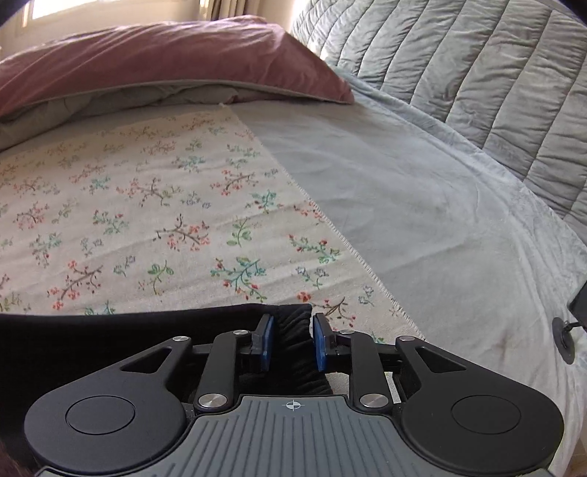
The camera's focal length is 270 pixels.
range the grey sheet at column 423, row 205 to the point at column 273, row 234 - 23.5cm
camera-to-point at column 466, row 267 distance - 28.4cm
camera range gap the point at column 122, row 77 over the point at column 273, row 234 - 12.9cm
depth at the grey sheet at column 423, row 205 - 36.5cm
